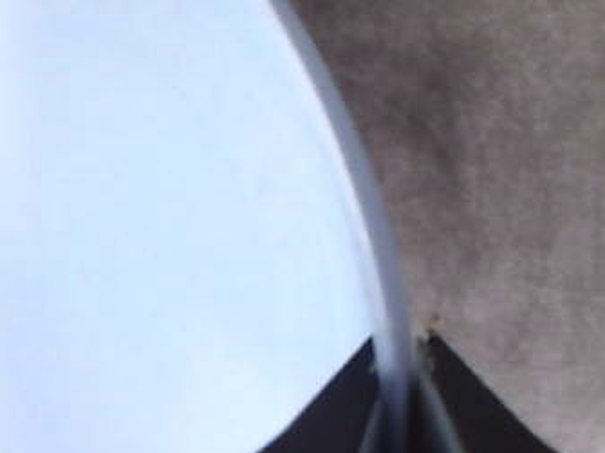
From the viewpoint of this photo, the plate @ (x=83, y=184) is 8 inches away.
Measured in 3D, the distance from the surface at (x=596, y=47) to the plate @ (x=83, y=184) is 5 inches.
From the camera's viewpoint, the closer of the surface at (x=450, y=44) and the surface at (x=62, y=87) is the surface at (x=62, y=87).
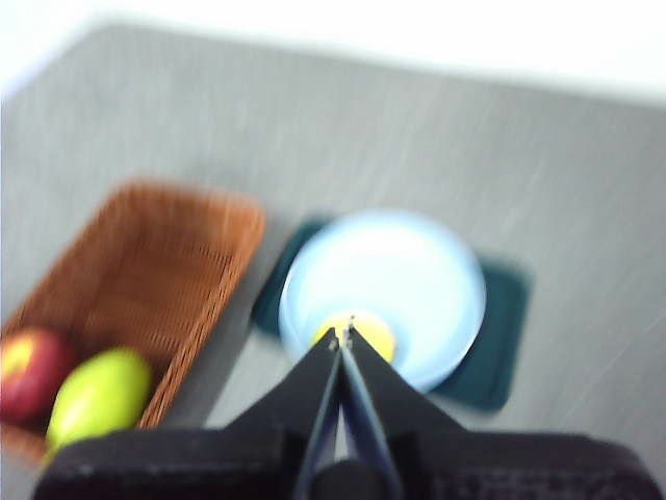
From the viewpoint of this photo, the plate @ (x=395, y=271) is 19 inches away.
Measured in 3D, the distance from the red apple @ (x=26, y=369) to the plate @ (x=395, y=271) is 14 inches.
From the camera's viewpoint, the closer of the green apple @ (x=99, y=394) and the surface at (x=385, y=268) is the green apple @ (x=99, y=394).
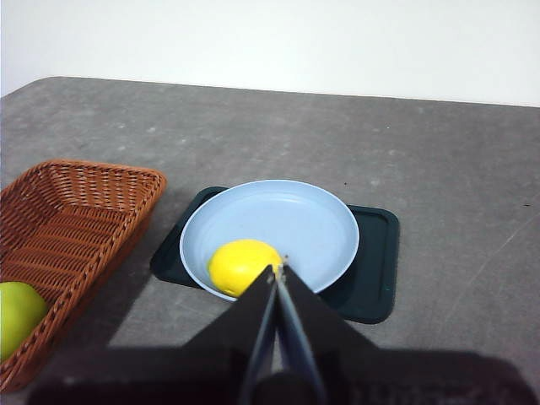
From the viewpoint of this photo, the surface at (x=514, y=164) is 21 inches away.
Measured in 3D, the distance from the brown wicker basket @ (x=76, y=219) to the surface at (x=370, y=261) is 15 inches.
From the camera's viewpoint, the closer of the brown wicker basket @ (x=76, y=219) and the green apple @ (x=16, y=314) is the green apple.
